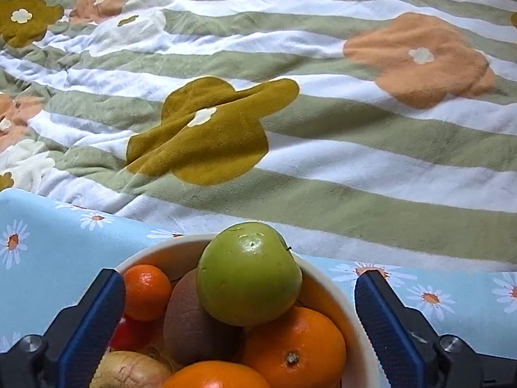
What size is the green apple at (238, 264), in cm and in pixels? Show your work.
True span ≈ 5.2 cm
Endpoints: (220, 232), (269, 320)
Span in pixels = √((269 - 220)² + (320 - 232)²) = 101 px
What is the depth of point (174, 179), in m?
0.494
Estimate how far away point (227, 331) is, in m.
0.176
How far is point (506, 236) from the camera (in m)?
0.328
